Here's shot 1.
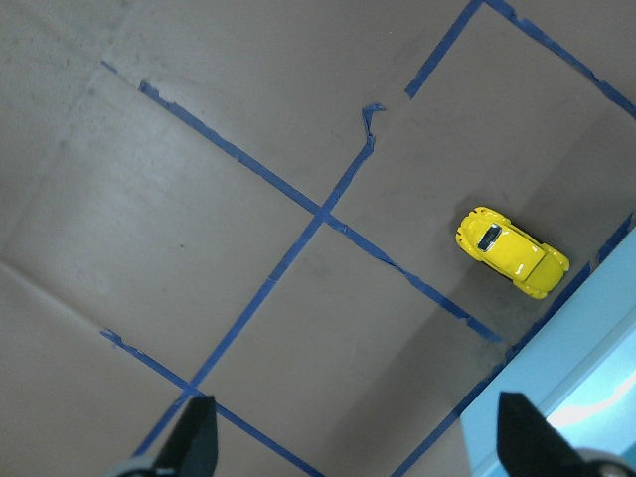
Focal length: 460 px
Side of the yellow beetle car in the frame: right.
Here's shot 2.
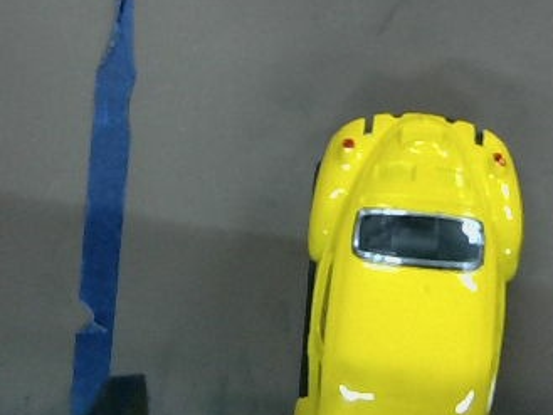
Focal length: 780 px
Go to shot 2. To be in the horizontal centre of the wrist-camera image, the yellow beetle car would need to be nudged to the left.
